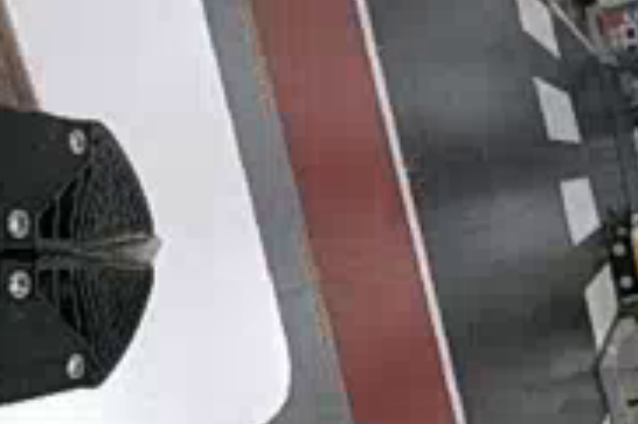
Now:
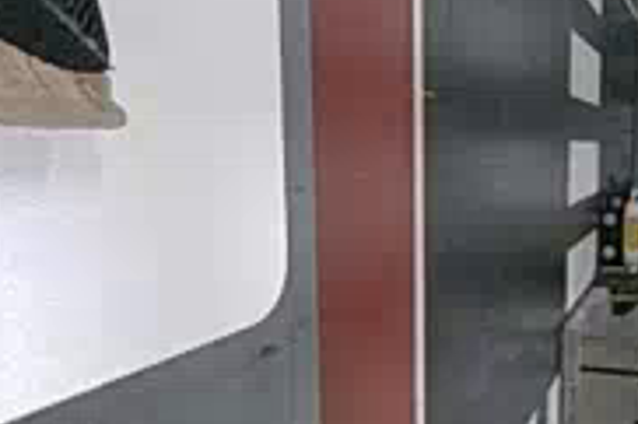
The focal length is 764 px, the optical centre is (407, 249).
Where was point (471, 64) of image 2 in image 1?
[445, 133]
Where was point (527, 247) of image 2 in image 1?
[543, 295]
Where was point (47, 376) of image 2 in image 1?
out of view
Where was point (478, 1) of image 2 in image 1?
[438, 71]
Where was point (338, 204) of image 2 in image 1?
[346, 295]
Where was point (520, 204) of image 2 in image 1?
[526, 255]
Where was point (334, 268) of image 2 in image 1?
[356, 358]
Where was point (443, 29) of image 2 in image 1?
[410, 105]
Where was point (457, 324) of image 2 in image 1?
[492, 386]
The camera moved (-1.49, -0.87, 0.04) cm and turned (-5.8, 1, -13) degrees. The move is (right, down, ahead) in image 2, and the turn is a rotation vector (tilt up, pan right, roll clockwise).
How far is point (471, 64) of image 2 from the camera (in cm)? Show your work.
In image 1: (445, 133)
Lens distortion: small
With the camera's turn undone = (445, 133) rotated by (5.8, -1, 13) degrees = (467, 64)
Shift in x = 467 - 471 = -4 px, too small to triangulate
Estimated depth: about 375.7 cm
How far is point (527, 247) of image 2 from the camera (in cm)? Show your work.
In image 1: (543, 295)
Lens distortion: small
With the camera's turn undone = (543, 295) rotated by (5.8, -1, 13) degrees = (524, 246)
Shift in x = 524 - 527 = -3 px, too small to triangulate
Estimated depth: about 515.3 cm
